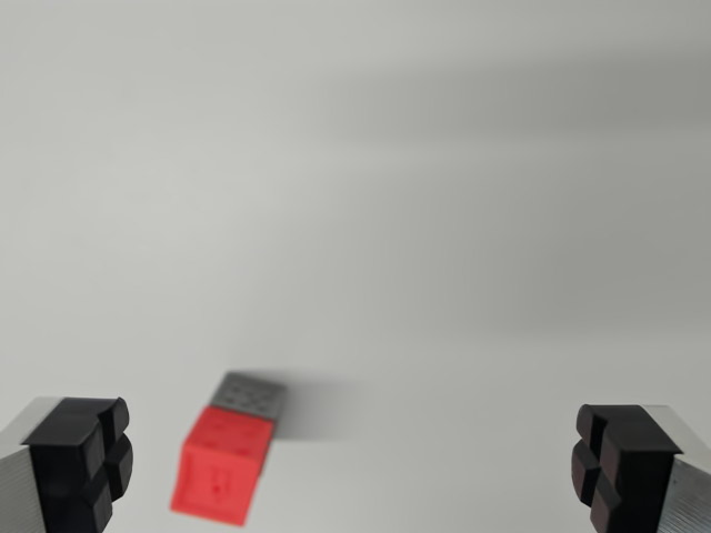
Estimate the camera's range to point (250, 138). 43.4 centimeters
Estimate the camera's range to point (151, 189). 44.5 centimeters
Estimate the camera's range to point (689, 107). 42.4 centimeters
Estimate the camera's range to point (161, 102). 42.9 centimeters
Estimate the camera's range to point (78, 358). 48.3 centimeters
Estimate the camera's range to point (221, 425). 41.1 centimeters
